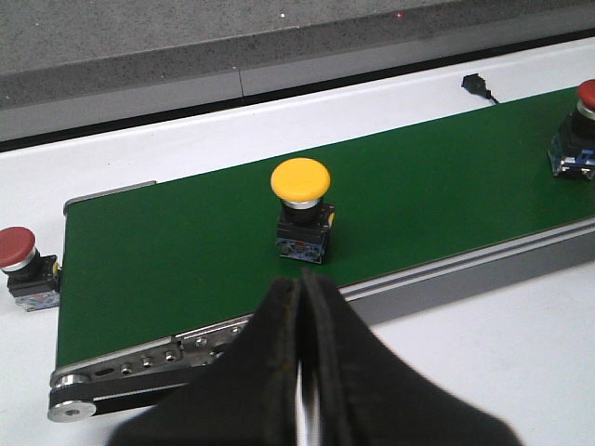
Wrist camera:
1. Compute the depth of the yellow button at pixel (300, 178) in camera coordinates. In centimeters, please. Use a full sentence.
The distance between the lens and the yellow button at pixel (300, 178) is 29.0 cm.
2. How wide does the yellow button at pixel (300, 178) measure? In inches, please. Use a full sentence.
A grasp on the yellow button at pixel (300, 178) requires a jaw opening of about 1.5 in.
